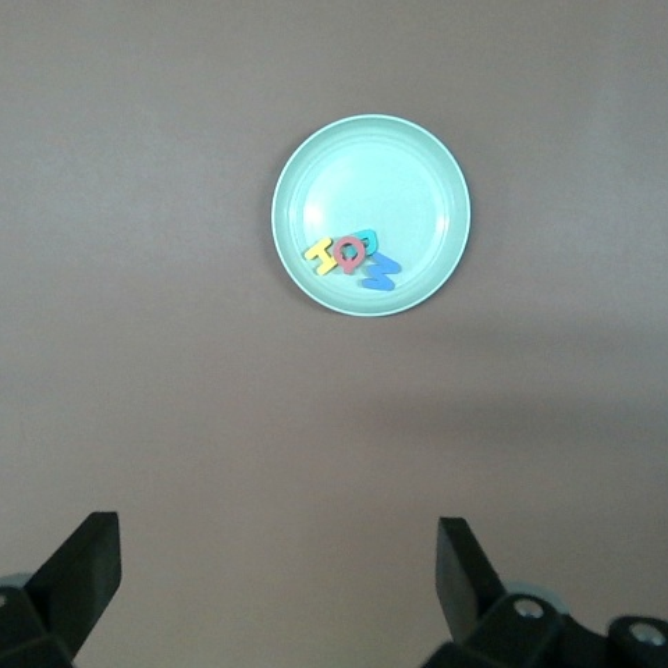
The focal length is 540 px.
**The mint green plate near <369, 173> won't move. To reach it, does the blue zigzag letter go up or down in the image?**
Up

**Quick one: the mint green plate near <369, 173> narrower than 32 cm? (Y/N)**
Y

